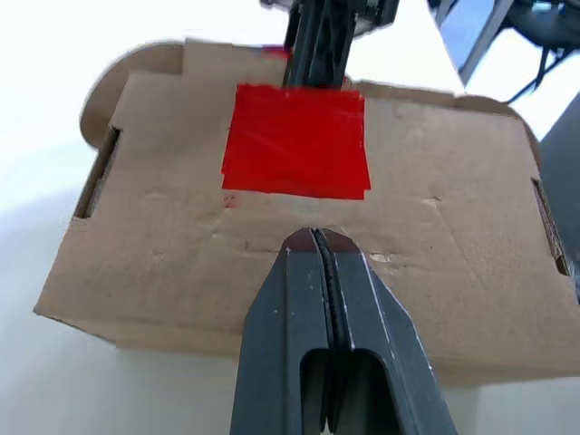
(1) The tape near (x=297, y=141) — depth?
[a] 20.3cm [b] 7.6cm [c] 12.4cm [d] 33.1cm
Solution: c
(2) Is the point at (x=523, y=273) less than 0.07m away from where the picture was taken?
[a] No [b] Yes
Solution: a
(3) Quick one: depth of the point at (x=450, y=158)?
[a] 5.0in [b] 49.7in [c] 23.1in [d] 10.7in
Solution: a
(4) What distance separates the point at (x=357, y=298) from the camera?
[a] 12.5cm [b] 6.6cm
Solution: b
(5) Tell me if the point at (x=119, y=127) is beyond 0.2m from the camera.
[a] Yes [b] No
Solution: b
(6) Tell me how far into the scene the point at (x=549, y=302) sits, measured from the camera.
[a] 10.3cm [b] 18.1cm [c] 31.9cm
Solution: a
